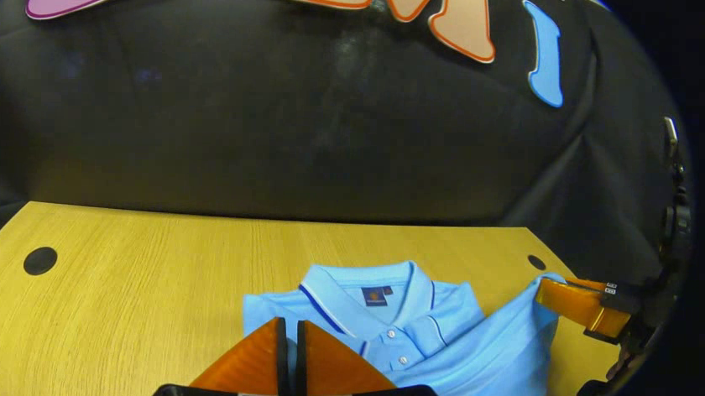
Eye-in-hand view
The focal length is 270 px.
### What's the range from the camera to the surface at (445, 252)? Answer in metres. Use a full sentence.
Looking through the camera, the surface at (445, 252) is about 0.397 meters away.

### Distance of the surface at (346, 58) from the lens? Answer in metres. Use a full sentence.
The photo places the surface at (346, 58) at a depth of 0.260 meters.

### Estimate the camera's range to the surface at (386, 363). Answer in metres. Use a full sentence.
In this image, the depth of the surface at (386, 363) is roughly 0.193 meters.

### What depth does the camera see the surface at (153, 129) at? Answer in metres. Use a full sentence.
The distance between the lens and the surface at (153, 129) is 0.222 meters.

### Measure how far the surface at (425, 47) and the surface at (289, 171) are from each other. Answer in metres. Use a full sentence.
The distance separating the surface at (425, 47) and the surface at (289, 171) is roughly 0.252 meters.

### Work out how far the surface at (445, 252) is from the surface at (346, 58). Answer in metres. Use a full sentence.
A straight line from the surface at (445, 252) to the surface at (346, 58) would be 0.334 meters long.

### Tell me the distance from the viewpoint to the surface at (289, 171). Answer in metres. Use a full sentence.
The camera is separated from the surface at (289, 171) by 0.316 meters.

